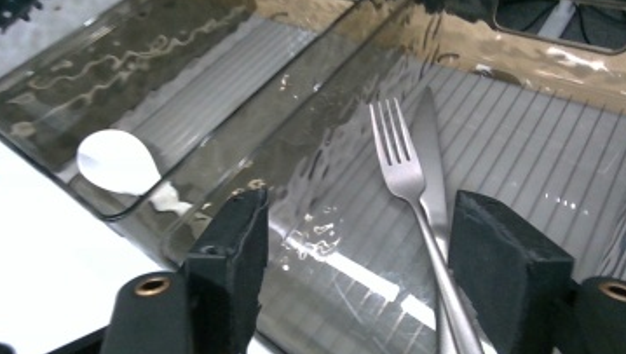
(1) Camera distance of the table knife located at (431, 150), in cm? Reply in plain English.
Solution: 24.5cm.
(2) distance from camera to the surface at (68, 292), in cm? Reply in plain English.
Solution: That's 23.7cm.
(3) How far is the surface at (607, 93) from me, looking through this camera, in cm? Reply in plain English.
Solution: That's 24.2cm.
(4) Find the distance between the silver metal fork located at (403, 175) and the camera. (in cm) Reply in plain English.
Solution: 23.5cm.
(5) Measure how far the table knife located at (431, 150) and the silver metal fork located at (403, 175) are from each other. (in cm) Reply in plain English.
Solution: 2.8cm or so.
